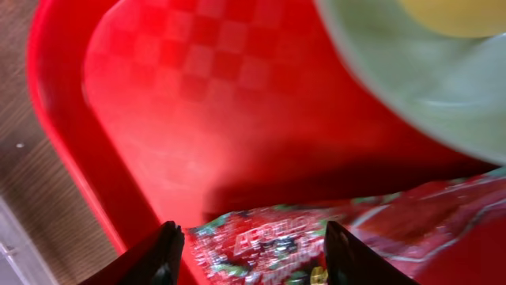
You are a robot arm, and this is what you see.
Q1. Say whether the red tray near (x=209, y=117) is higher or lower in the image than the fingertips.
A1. higher

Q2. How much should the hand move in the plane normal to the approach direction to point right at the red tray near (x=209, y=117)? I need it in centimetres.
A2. 1.9 left, 3.2 up

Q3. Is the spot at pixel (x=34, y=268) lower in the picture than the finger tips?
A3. yes

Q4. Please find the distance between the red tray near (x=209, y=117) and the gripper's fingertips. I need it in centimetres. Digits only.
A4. 5.3

